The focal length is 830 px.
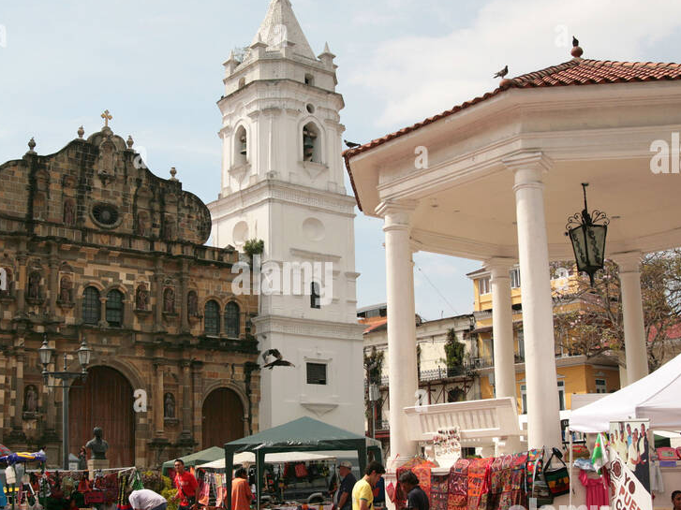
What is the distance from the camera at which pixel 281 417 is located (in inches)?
1593

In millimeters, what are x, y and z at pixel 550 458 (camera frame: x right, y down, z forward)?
(2884, 2807, 11454)

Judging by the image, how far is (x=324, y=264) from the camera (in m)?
43.5

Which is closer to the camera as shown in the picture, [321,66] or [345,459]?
[345,459]

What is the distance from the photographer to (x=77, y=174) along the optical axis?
3885 cm

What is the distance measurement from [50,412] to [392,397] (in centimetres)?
2422

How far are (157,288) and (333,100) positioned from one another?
46.7 feet

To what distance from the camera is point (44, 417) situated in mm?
33686

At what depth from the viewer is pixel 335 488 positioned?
2971 cm

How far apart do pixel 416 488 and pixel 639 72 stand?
7603mm

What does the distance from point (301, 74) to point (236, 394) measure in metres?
17.1

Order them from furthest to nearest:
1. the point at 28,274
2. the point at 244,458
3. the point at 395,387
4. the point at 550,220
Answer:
the point at 28,274
the point at 244,458
the point at 550,220
the point at 395,387

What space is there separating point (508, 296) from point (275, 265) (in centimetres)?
2503

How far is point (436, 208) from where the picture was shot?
15.6m

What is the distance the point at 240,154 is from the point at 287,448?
2951cm

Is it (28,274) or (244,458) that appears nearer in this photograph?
(244,458)

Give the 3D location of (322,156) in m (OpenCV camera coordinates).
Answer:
(-0.99, -5.17, 44.50)

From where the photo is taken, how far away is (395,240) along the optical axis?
1460 centimetres

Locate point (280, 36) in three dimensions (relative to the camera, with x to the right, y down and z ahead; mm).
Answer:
(-3231, -11538, 44813)

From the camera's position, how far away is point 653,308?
1074 inches

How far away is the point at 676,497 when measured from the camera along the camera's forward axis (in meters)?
11.5

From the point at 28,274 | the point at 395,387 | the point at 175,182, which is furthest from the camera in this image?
the point at 175,182

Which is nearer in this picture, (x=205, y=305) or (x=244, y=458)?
(x=244, y=458)
